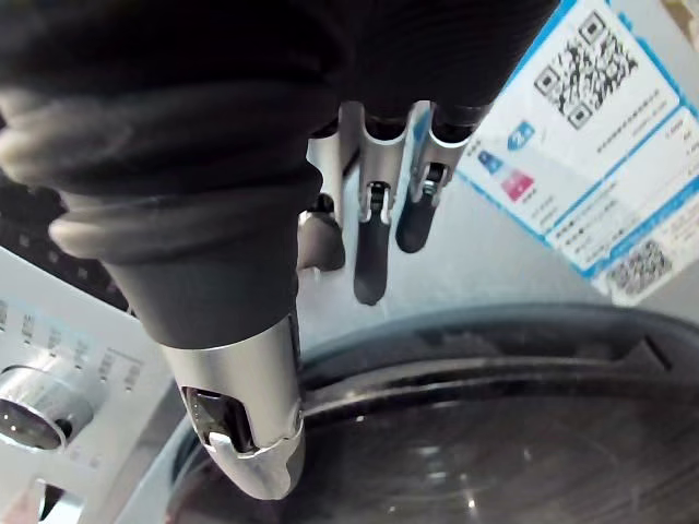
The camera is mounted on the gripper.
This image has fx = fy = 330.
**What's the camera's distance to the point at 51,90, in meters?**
0.035 meters.

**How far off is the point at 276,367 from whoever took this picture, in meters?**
0.061 meters.

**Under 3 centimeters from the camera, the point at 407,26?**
No.

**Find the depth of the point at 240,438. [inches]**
2.6 inches.

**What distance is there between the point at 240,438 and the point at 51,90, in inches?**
2.4 inches.

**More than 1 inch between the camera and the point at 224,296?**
Yes.

